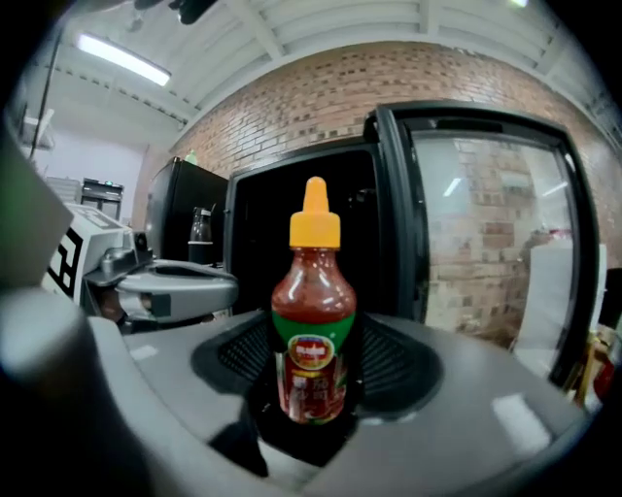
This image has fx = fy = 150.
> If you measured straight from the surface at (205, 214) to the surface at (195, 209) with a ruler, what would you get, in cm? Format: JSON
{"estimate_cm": 4.2}
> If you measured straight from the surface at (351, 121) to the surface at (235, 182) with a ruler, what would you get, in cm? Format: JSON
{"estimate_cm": 64.9}
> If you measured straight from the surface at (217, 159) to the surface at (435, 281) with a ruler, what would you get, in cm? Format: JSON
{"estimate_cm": 143.4}
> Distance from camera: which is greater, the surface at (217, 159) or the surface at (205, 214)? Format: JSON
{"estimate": "surface at (217, 159)"}
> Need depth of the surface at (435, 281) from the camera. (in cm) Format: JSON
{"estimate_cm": 13.9}
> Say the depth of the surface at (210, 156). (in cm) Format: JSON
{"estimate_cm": 102.7}
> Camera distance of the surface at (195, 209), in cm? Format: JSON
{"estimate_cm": 45.6}
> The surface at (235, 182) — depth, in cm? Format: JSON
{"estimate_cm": 33.1}
